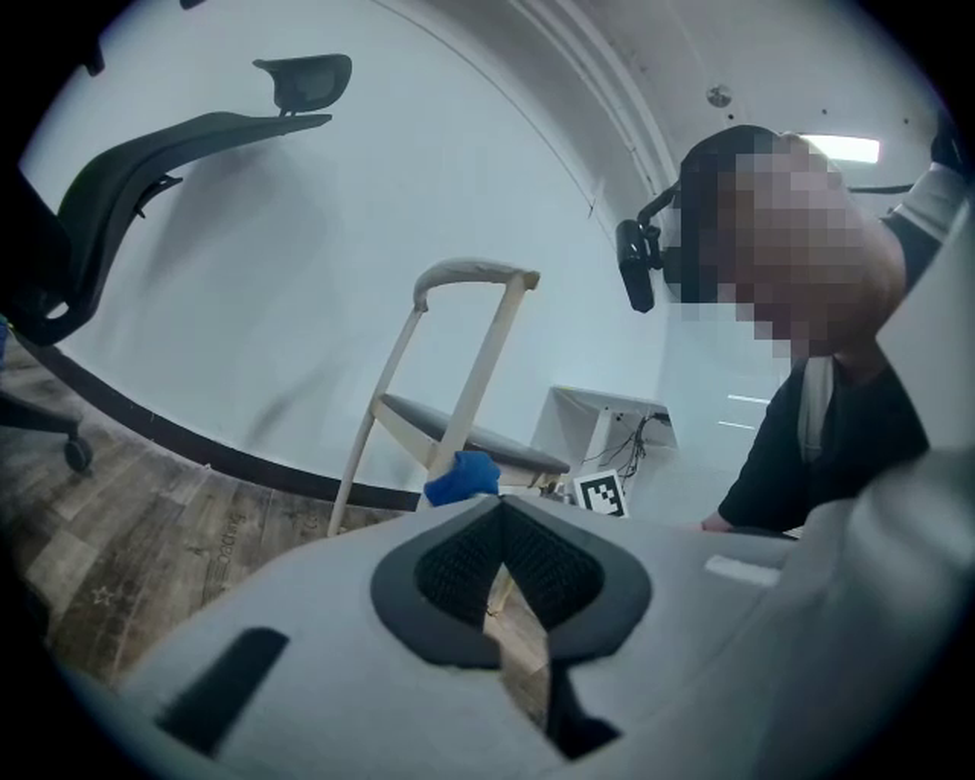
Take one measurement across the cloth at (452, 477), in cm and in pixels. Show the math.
True span: about 9.2 cm
Endpoints: (424, 484), (498, 468)
Apparent span = sqrt((498 - 424)^2 + (484 - 468)^2) = 76 px
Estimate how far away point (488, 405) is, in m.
1.024
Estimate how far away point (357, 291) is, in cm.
63.0
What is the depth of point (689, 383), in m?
1.769
